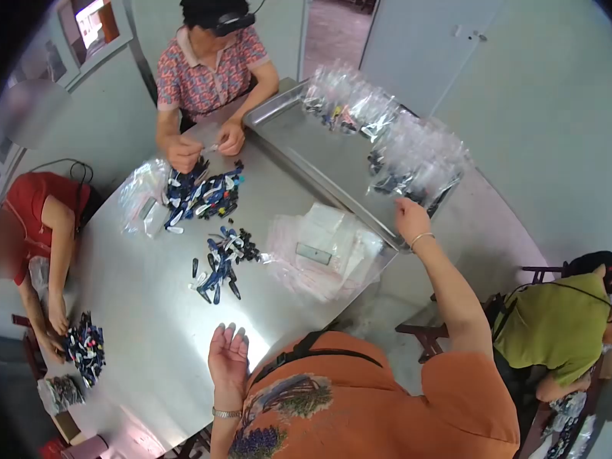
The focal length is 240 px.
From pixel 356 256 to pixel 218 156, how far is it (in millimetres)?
469

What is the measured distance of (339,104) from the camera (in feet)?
2.045

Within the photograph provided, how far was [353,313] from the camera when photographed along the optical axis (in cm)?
119.3

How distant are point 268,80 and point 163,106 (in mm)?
348

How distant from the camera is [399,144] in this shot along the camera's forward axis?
0.569m

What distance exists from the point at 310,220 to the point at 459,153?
478mm

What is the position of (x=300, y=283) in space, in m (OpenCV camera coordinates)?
(-0.012, 0.116, 0.495)

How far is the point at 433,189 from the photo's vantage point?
556mm

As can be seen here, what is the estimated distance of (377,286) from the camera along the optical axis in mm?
1283

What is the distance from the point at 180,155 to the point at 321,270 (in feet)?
1.355

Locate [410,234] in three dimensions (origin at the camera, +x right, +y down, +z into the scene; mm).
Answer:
(209, 9, 437)

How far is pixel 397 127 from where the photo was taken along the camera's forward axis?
0.588 metres

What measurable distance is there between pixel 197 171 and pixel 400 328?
1.229 meters

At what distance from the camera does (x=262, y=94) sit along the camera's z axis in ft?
2.061

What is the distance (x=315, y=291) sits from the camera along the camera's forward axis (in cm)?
48.6

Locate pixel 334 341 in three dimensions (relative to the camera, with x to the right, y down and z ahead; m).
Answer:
(0.052, 0.215, 0.412)

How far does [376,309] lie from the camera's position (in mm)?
1218
